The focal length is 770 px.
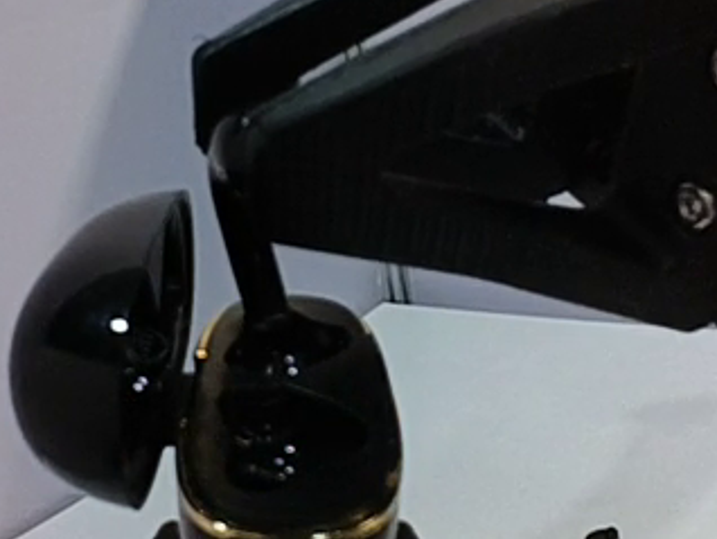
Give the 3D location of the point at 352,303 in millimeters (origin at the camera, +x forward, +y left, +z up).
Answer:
(1090, 8, -48)

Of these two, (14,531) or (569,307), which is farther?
(569,307)

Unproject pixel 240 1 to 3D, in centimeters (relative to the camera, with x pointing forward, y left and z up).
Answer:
(88.1, 14.1, 32.3)

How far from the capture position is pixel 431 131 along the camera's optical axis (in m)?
0.086

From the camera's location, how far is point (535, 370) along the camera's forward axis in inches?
33.09

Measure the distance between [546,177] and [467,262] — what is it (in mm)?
18

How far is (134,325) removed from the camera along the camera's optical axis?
0.079m

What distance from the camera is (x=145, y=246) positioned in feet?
0.282

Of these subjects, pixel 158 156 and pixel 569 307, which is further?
pixel 569 307

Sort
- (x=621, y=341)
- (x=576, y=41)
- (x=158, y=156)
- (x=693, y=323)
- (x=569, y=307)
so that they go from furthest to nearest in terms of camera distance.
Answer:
(x=569, y=307) > (x=621, y=341) > (x=158, y=156) > (x=693, y=323) > (x=576, y=41)

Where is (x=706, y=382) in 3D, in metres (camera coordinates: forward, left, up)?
(0.737, -0.358, -0.123)

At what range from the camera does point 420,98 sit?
8.5 centimetres

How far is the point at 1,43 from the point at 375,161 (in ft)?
2.196

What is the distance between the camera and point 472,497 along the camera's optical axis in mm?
653

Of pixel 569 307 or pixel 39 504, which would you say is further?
pixel 569 307

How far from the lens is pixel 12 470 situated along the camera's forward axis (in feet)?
2.230

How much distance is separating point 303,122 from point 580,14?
0.112 ft

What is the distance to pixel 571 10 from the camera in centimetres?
8.2

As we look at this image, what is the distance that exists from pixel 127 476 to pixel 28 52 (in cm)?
68.7

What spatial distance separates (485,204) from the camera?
3.80 inches

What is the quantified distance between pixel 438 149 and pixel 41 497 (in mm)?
738

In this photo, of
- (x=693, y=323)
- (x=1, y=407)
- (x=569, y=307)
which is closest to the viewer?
(x=693, y=323)

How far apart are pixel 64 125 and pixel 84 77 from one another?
0.180ft
